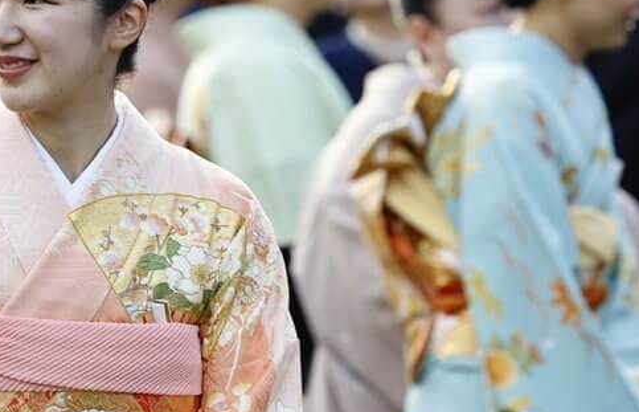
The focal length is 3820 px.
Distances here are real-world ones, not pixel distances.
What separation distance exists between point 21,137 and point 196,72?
3.48 meters

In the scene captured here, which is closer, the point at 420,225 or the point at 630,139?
the point at 420,225

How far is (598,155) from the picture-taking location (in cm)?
710

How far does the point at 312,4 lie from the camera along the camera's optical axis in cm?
884

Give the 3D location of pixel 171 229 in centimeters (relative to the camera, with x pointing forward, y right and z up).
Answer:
(494, -19, -3)

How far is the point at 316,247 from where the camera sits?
7.67m

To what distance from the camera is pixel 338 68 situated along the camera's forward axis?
426 inches

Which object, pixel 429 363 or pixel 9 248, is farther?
pixel 429 363

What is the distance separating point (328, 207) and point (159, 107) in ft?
4.24

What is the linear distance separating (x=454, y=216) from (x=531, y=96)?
0.29 meters

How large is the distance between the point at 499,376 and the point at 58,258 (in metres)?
2.06

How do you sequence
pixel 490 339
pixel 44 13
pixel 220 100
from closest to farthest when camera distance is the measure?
pixel 44 13 < pixel 490 339 < pixel 220 100

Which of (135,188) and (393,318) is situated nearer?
(135,188)

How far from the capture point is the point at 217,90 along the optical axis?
8292mm

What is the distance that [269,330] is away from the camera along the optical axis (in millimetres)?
5000

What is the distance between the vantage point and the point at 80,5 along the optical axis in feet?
15.9

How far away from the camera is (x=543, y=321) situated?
22.1ft

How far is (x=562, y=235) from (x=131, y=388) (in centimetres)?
209

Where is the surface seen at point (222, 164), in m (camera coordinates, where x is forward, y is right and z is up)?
(8.19, -0.21, 0.09)

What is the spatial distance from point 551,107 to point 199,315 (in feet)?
6.75

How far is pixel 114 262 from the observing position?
4853 mm

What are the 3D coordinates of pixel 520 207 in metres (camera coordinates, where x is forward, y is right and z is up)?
(6.73, 0.35, 0.00)

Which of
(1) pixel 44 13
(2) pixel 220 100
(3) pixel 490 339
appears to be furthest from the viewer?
(2) pixel 220 100
